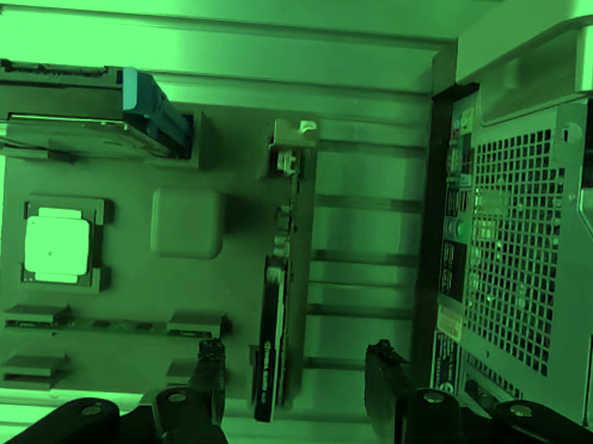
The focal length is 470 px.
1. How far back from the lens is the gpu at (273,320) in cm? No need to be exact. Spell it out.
Twenty-six centimetres.
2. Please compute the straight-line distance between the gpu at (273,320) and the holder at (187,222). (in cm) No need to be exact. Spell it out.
Nine centimetres.
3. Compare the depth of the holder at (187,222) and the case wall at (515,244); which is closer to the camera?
The holder.
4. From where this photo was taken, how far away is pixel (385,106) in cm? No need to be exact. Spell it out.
Thirty-four centimetres.
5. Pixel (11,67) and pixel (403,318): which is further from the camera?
Pixel (403,318).
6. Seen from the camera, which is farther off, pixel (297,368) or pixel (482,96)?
Pixel (297,368).
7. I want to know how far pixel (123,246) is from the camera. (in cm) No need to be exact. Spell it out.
Thirty-three centimetres.
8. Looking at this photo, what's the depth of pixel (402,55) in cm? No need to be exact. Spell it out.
Thirty-four centimetres.
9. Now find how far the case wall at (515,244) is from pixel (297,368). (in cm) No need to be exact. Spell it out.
Eighteen centimetres.
